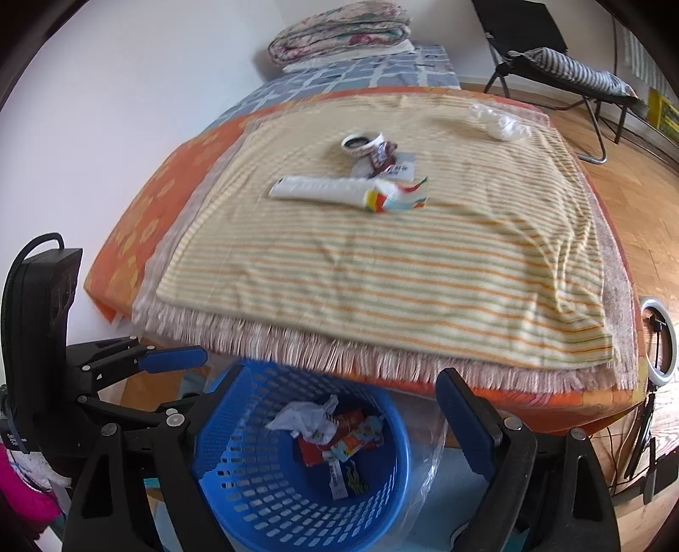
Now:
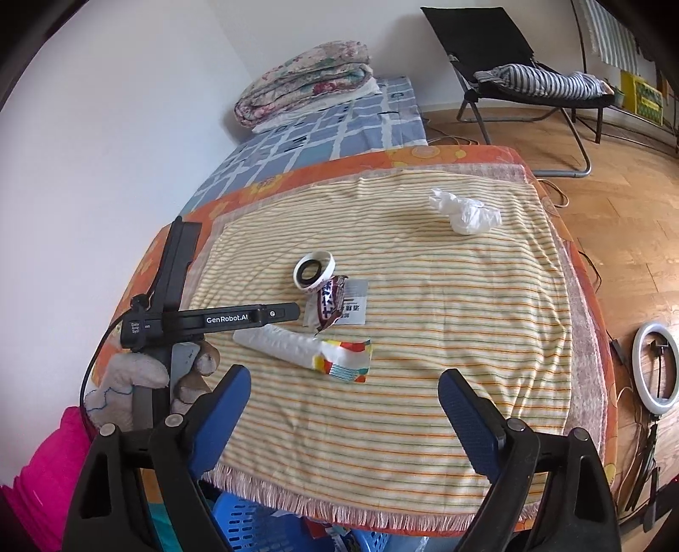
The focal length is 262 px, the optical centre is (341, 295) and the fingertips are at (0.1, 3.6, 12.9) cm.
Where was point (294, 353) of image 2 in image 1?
[344, 190]
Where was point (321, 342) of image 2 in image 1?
[375, 180]
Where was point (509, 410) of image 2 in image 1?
[555, 260]
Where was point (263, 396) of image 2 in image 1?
[301, 235]
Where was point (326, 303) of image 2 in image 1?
[379, 156]
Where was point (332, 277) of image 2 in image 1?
[384, 142]
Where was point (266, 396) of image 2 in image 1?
[304, 235]
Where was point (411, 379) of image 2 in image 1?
[463, 222]
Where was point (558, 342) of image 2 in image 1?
[584, 226]
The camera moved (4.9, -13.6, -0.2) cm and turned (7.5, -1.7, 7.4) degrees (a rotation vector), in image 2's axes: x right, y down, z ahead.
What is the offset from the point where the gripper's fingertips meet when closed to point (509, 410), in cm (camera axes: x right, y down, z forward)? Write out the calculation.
In image 1: (555, 260)
Lens distortion: too large to triangulate
Depth ~ 17.9 cm
Right of the camera ~ 14.8 cm
Down from the camera ~ 10.2 cm
Offset = (right, down, depth) - fingertips = (14.8, 10.2, 17.9) - (0.1, 3.6, 12.9) = (14.7, 6.6, 5.0) cm
Would closing now pinch that exact spot? no
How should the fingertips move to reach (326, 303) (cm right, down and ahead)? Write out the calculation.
In image 1: (379, 156)
Lens distortion: too large to triangulate
Depth ~ 28.8 cm
Right of the camera = (x - centre x) * depth / focal length = (326 - 341) * 28.8 / 262 = -1.6 cm
Down from the camera = (y - centre y) * depth / focal length = (303 - 295) * 28.8 / 262 = 0.9 cm
Offset = (right, down, depth) - fingertips = (-1.6, 0.9, 28.8) - (0.1, 3.6, 12.9) = (-1.7, -2.7, 15.9) cm
Would closing now pinch that exact spot? no
